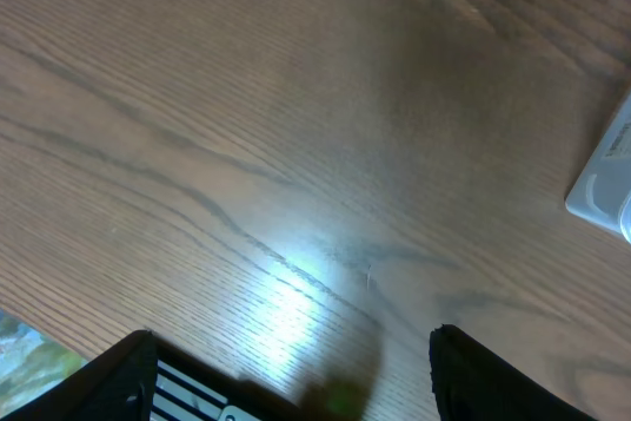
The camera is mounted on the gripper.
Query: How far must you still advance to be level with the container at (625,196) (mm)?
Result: Projected onto the approach axis, the distance from the fingertips to the container comes to 133 mm.
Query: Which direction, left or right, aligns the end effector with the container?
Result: In the photo, the container is found to the right of the gripper.
